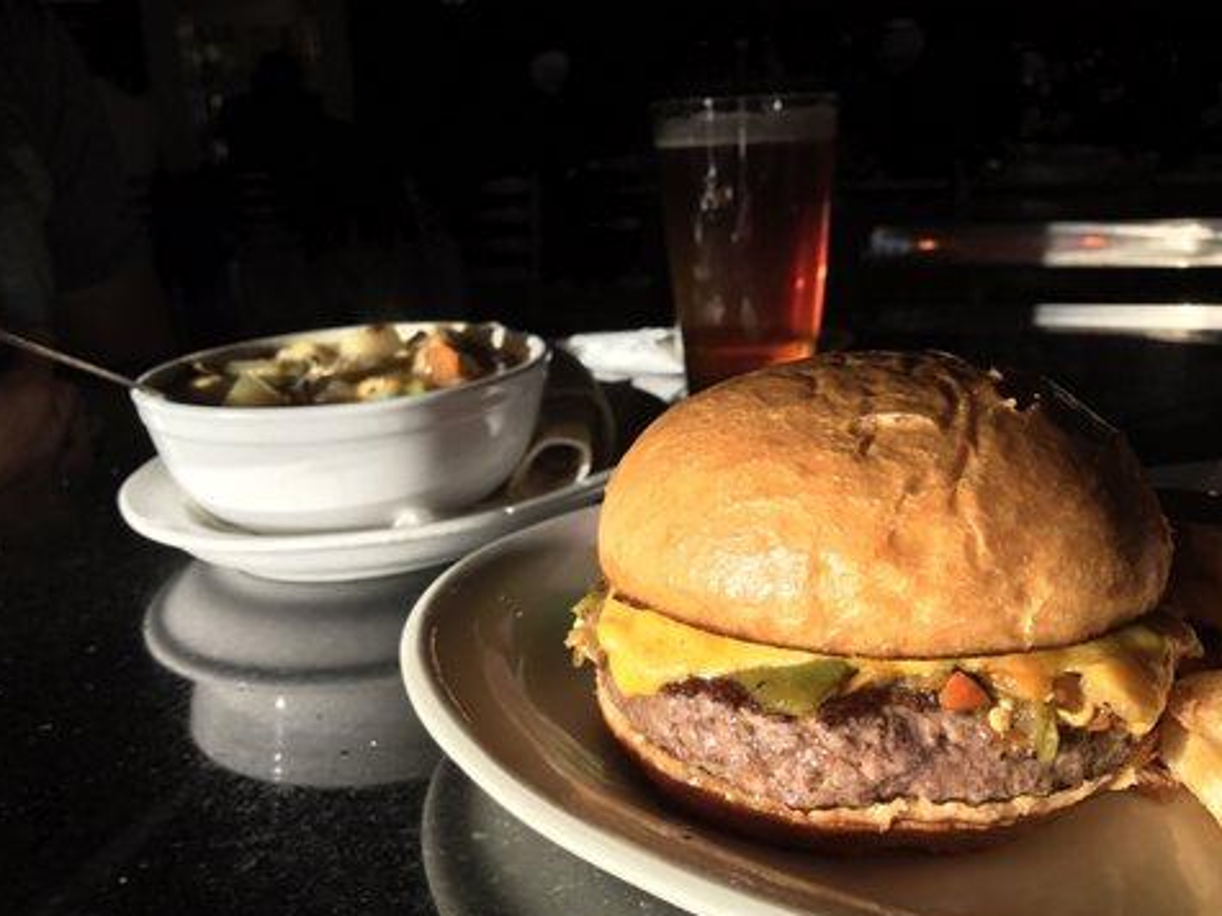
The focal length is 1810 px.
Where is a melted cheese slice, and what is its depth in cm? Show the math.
Position in the image: (827, 675)
Edge pixels: (605, 654), (1171, 675)
Size in the image = √((1171 - 605)² + (675 - 654)²) = 566 px
Physical size ≈ 11.9 cm
Depth = focal length · physical size / size in the image = 1810 · 11.9 / 566 = 38.1 cm
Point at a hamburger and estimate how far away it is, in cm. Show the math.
Position in the image: (883, 600)
Edge pixels: (585, 600), (1192, 636)
Size in the image = √((1192 - 585)² + (636 - 600)²) = 608 px
Physical size ≈ 12.8 cm
Depth = focal length · physical size / size in the image = 1810 · 12.8 / 608 = 38.1 cm
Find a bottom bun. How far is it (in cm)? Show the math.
Position in the image: (850, 822)
Edge pixels: (629, 755), (1128, 786)
Size in the image = √((1128 - 629)² + (786 - 755)²) = 500 px
Physical size ≈ 10.5 cm
Depth = focal length · physical size / size in the image = 1810 · 10.5 / 500 = 38.0 cm
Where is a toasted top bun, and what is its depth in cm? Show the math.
Position in the image: (883, 513)
Edge pixels: (605, 503), (1166, 528)
Size in the image = √((1166 - 605)² + (528 - 503)²) = 562 px
Physical size ≈ 12.0 cm
Depth = focal length · physical size / size in the image = 1810 · 12.0 / 562 = 38.6 cm
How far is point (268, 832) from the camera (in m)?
0.399
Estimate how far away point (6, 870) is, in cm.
38.8
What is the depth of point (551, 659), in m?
0.447
